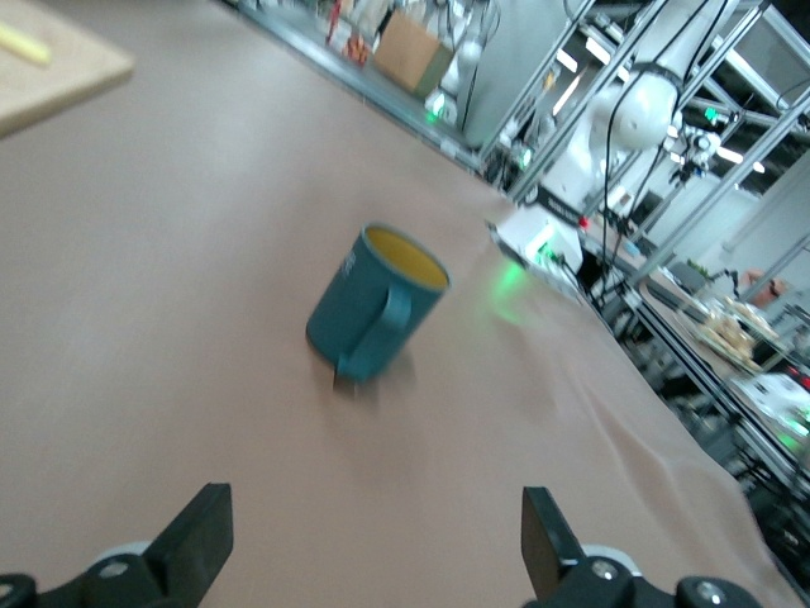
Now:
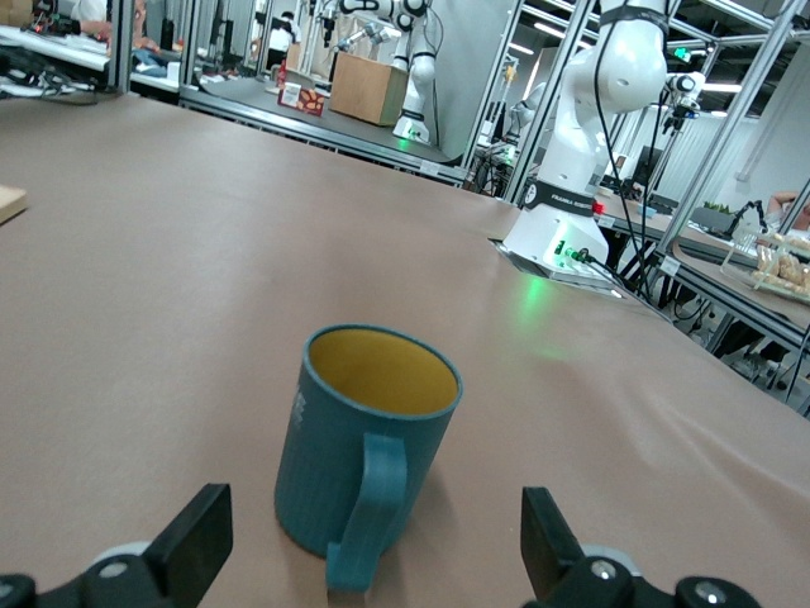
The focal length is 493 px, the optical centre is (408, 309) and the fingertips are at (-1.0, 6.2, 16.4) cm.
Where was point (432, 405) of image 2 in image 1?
[432, 282]
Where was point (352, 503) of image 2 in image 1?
[370, 325]
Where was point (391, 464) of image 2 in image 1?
[403, 304]
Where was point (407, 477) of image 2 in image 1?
[409, 317]
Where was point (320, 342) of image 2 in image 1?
[371, 230]
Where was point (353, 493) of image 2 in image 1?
[372, 320]
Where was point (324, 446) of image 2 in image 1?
[360, 290]
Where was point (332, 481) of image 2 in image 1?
[358, 313]
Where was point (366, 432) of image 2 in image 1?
[391, 283]
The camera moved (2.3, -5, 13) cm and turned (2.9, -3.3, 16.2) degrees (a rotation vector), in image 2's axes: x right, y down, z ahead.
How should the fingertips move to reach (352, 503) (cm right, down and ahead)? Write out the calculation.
Same point in image 1: (370, 325)
Lens distortion: small
Corrected for the turn = (370, 325) rotated by (-2.9, 3.3, -16.2) degrees = (407, 356)
Disparity in y = 356 - 503 = -147 px
Pixels from centre = 356 - 309 = 47 px
Depth = (focal length * move down - pixels from centre * move ahead) / disparity = (493 * (-5) - 47 * 13) / (-147) = (-2465 - 611) / (-147) = -3076 / (-147) = 20.9 cm
Right of the camera = (x - centre x) * depth / focal length = (352 - 408) * 20.9 / 493 = -2.4 cm
Down from the camera = (y - centre y) * depth / focal length = (503 - 309) * 20.9 / 493 = 8.2 cm
Offset = (right, down, depth) - fingertips = (-2.4, 8.2, 20.9) - (-1.0, 6.2, 16.4) = (-1.4, 2.0, 4.5) cm
Between the fingers? no
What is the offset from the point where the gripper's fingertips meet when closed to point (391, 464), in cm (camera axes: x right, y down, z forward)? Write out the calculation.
Same point in image 1: (403, 304)
Lens distortion: small
Corrected for the turn = (403, 304) rotated by (-2.9, 3.3, -16.2) degrees = (433, 326)
Disparity in y = 326 - 464 = -138 px
Pixels from centre = 326 - 309 = 17 px
Depth = (focal length * move down - pixels from centre * move ahead) / disparity = (493 * (-5) - 17 * 13) / (-138) = (-2465 - 221) / (-138) = -2686 / (-138) = 19.5 cm
Right of the camera = (x - centre x) * depth / focal length = (391 - 408) * 19.5 / 493 = -0.7 cm
Down from the camera = (y - centre y) * depth / focal length = (464 - 309) * 19.5 / 493 = 6.1 cm
Offset = (right, down, depth) - fingertips = (-0.7, 6.1, 19.5) - (-1.0, 6.2, 16.4) = (0.3, -0.1, 3.1) cm
Between the fingers? no
